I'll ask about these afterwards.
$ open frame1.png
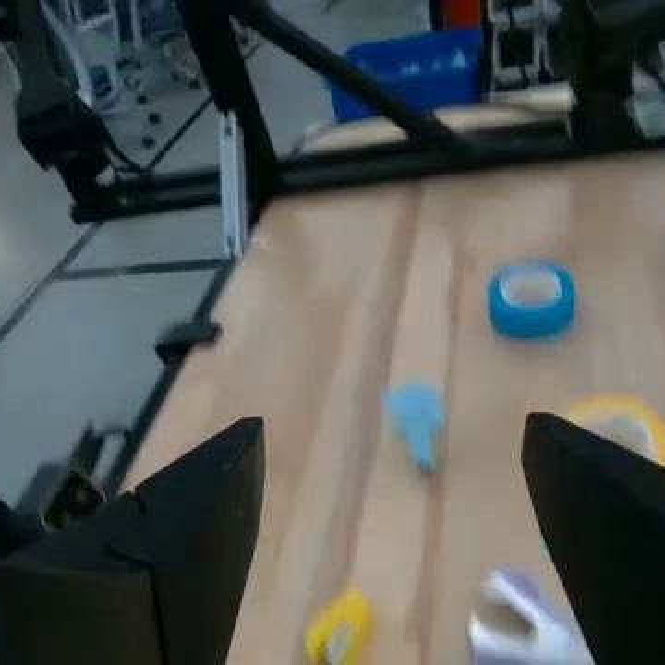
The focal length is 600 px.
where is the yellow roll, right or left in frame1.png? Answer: Right
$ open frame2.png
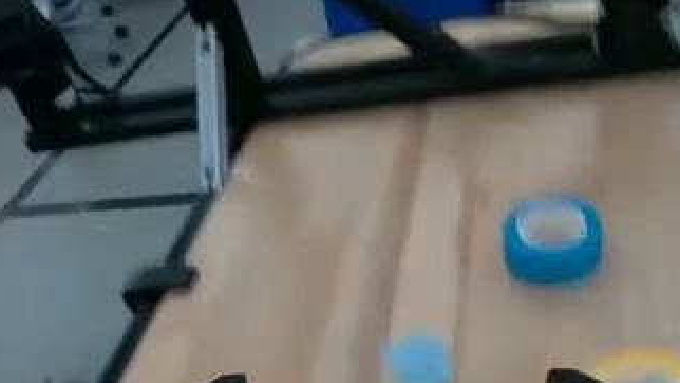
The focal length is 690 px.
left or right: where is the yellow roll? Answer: Right
